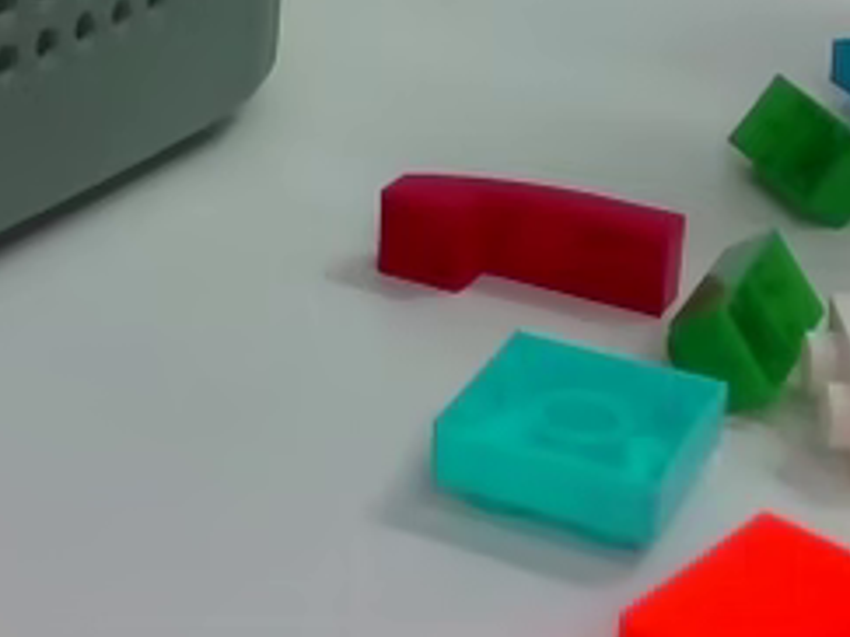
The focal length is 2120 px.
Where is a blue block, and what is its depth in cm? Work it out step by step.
Pixel: (582, 439)
Edges: (460, 399), (697, 473)
Span in pixels = √((697 - 460)² + (473 - 399)²) = 248 px
Physical span ≈ 3.3 cm
Distance = focal length · physical span / span in pixels = 2120 · 3.3 / 248 = 28.2 cm
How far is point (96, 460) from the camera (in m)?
0.310
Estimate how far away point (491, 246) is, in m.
0.363
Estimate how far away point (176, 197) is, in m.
0.395
